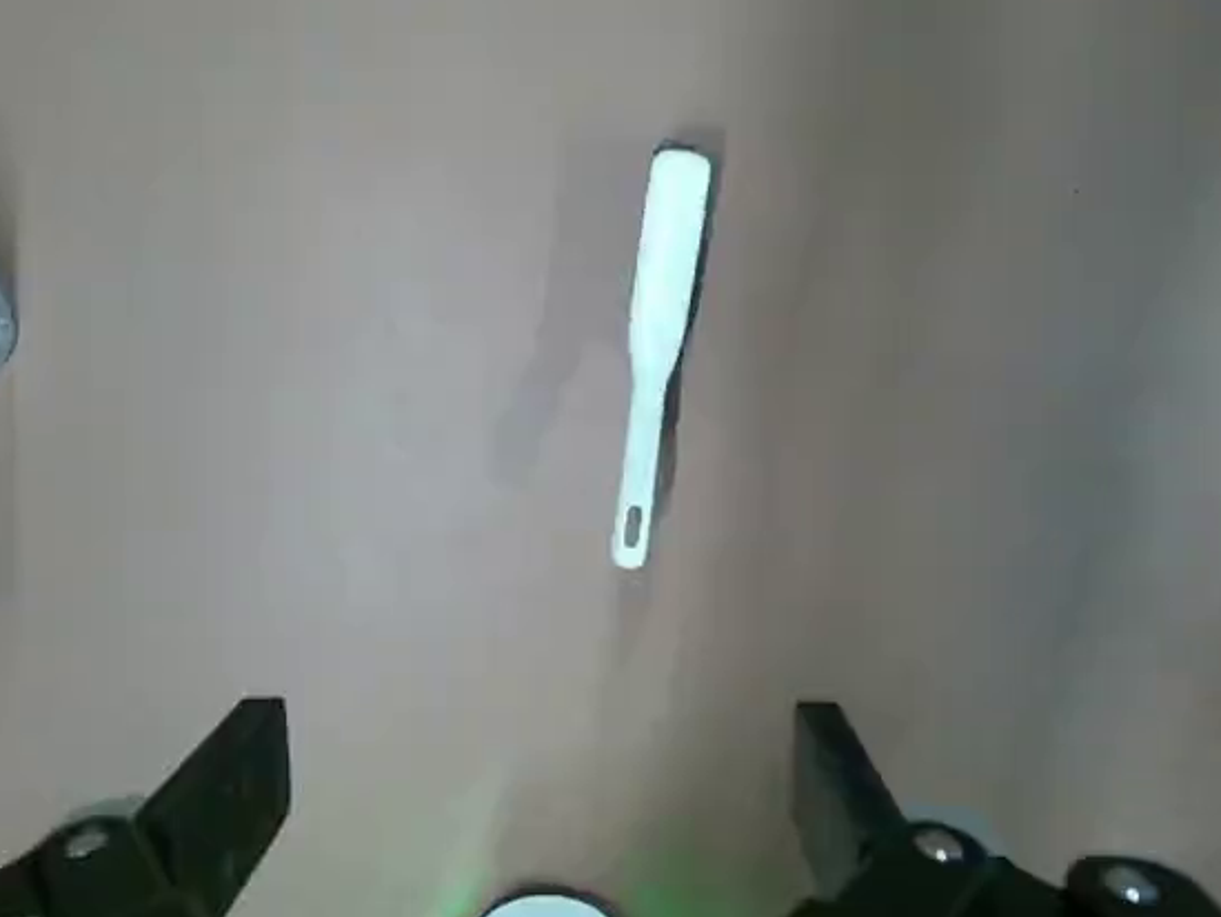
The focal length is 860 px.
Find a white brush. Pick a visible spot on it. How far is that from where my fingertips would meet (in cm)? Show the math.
Where the fingertips would meet: pixel (546, 715), depth ≈ 15.6 cm
White brush: pixel (680, 180), depth ≈ 55.6 cm
Ahead = object depth - fingertip depth = 55.6 - 15.6 = 40.0 cm
Right of the fingertips ≈ 6.5 cm
Down from the fingertips ≈ -21.6 cm
Total distance = √(ahead² + right² + down²) = √(40.0² + 6.5² + (-21.6)²) = 45.9 cm
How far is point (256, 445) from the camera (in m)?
0.649
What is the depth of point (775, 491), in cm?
65.1
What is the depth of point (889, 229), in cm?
60.7
